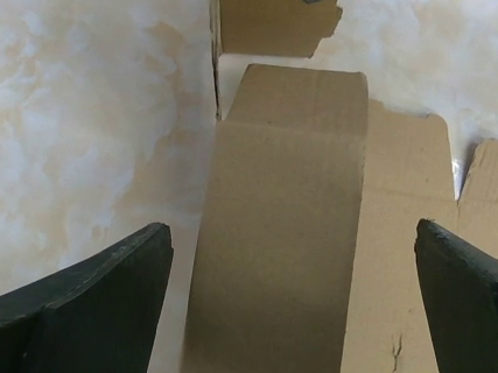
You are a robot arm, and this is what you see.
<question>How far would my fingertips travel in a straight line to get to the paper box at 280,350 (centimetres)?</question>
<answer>approximately 3.6 cm</answer>
